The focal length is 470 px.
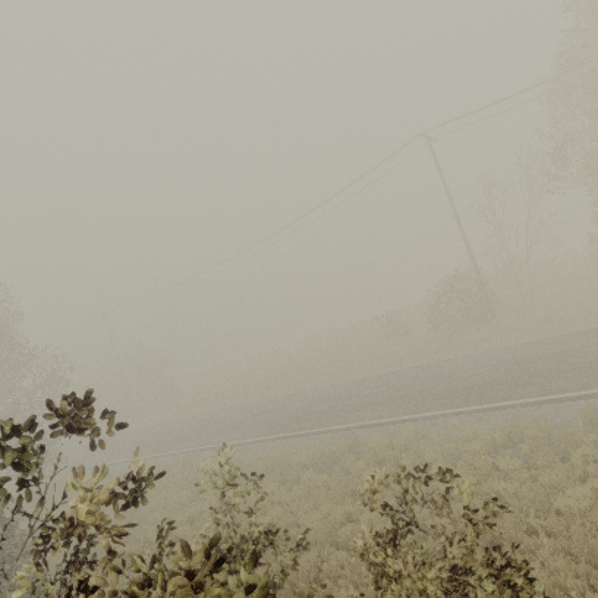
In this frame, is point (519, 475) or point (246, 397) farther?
point (246, 397)

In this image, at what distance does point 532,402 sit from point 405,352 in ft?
44.5

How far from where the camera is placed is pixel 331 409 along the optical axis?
22.3m

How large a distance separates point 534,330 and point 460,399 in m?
8.69

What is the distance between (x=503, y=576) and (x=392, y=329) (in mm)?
31441

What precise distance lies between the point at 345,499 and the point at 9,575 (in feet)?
33.5

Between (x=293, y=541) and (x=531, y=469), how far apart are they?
6.35 m

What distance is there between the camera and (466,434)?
551 inches

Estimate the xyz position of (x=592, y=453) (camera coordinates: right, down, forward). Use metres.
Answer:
(6.47, 3.43, 10.39)

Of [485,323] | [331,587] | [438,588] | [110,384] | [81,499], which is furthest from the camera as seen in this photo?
[110,384]

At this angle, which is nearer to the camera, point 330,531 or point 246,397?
point 330,531

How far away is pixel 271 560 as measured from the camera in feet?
18.6

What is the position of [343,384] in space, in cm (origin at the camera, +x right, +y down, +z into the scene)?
(252, 492, 2663)

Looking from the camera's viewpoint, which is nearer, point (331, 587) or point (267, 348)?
point (331, 587)

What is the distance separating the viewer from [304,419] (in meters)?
22.5

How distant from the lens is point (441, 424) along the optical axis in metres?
16.1

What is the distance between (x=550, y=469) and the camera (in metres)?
10.2

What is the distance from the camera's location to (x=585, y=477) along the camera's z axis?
411 inches

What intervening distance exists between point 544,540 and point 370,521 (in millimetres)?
4165

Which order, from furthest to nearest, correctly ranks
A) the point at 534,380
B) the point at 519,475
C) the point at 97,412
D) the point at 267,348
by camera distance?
the point at 267,348 > the point at 97,412 > the point at 534,380 > the point at 519,475
